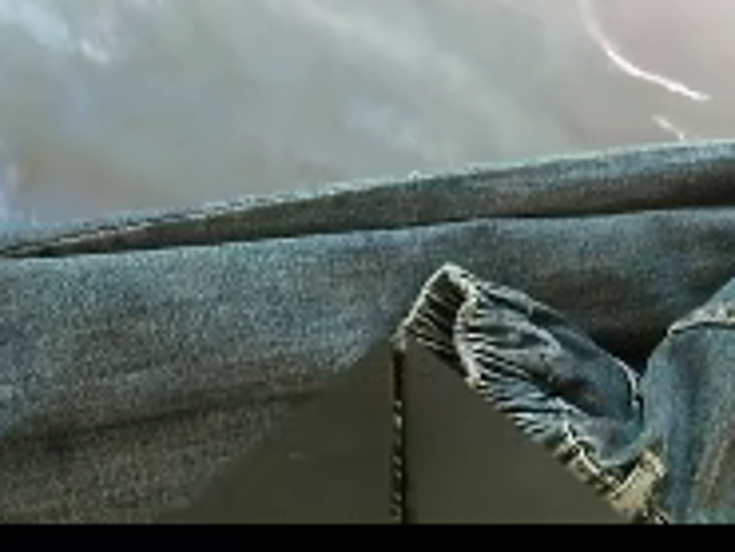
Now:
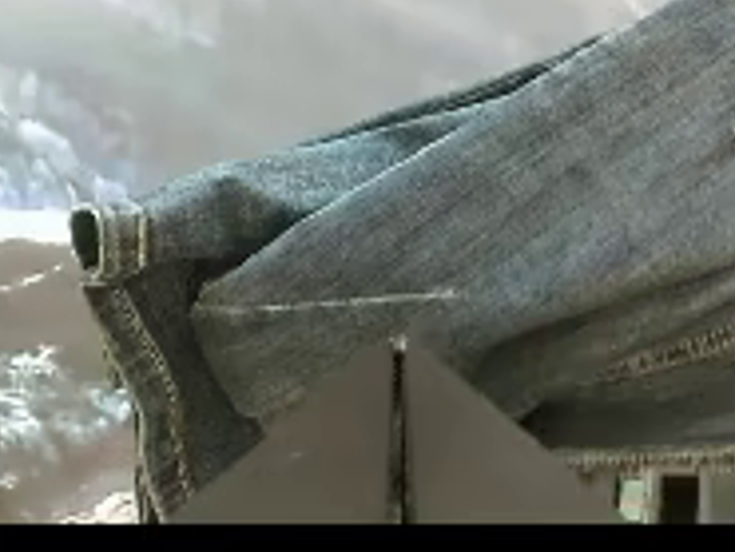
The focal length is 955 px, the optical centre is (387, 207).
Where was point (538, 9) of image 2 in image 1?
[486, 31]
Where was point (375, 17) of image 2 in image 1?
[300, 34]
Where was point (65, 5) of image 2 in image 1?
out of view
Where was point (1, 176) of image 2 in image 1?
out of view
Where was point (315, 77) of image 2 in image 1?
[228, 104]
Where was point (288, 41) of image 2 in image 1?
[196, 60]
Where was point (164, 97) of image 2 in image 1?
[45, 126]
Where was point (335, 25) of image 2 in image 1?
[253, 43]
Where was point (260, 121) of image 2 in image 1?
[161, 156]
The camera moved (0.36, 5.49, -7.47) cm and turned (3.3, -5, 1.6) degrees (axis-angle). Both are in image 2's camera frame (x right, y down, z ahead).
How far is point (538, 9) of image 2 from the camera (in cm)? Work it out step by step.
Same point in image 1: (486, 31)
Lens distortion: small
Corrected for the turn = (486, 31) rotated by (-3.3, 5, -1.6) degrees = (566, 82)
Disparity in y = 82 − 9 = 73 px
Pixels from centre = 82 − 207 = -125 px
Depth = (focal length × move down − pixels from centre × move ahead) / disparity = (955 × 5.49 − (-125) × (-7.47)) / 73 = (5242.95 − 933.75) / 73 = 4309.2 / 73 = 59.0 cm
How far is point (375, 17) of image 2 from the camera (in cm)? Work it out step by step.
Same point in image 1: (300, 34)
Lens distortion: small
Corrected for the turn = (300, 34) rotated by (-3.3, 5, -1.6) degrees = (380, 92)
Disparity in y = 92 − 17 = 75 px
Pixels from centre = 92 − 207 = -115 px
Depth = (focal length × move down − pixels from centre × move ahead) / disparity = (955 × 5.49 − (-115) × (-7.47)) / 75 = (5242.95 − 859.05) / 75 = 4383.9 / 75 = 58.5 cm
